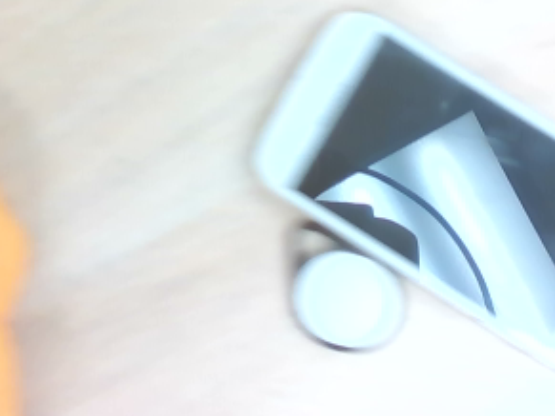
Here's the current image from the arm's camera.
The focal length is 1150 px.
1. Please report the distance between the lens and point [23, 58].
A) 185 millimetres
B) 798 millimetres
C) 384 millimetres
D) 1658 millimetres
C) 384 millimetres
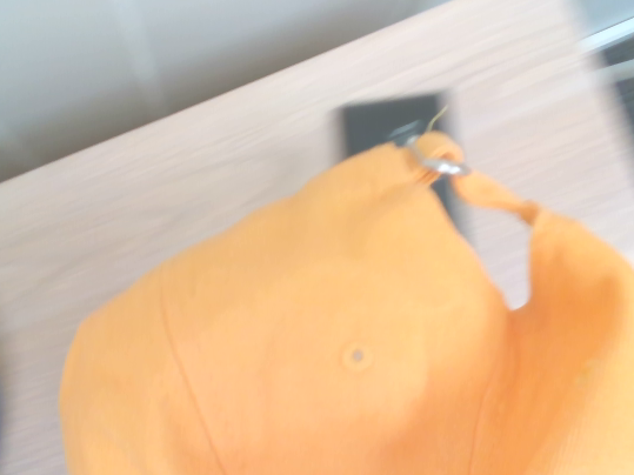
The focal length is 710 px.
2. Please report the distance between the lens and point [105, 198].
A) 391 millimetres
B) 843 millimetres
A) 391 millimetres
